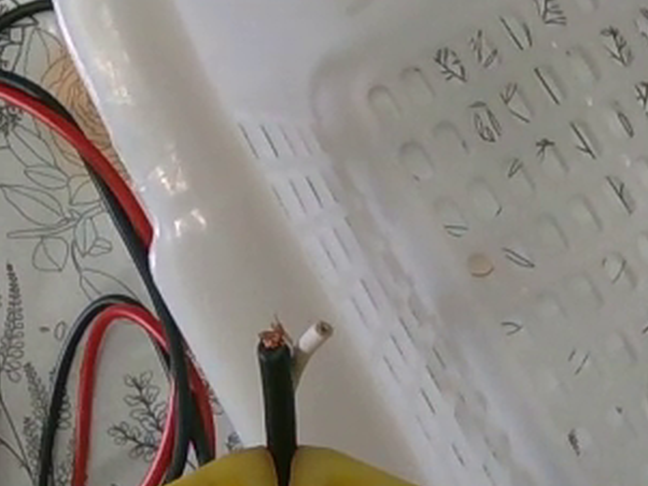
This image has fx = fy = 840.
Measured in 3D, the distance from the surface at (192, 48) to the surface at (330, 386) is 5 cm.
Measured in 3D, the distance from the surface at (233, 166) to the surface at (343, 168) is 11 cm.
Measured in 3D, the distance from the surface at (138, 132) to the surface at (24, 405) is 13 cm.
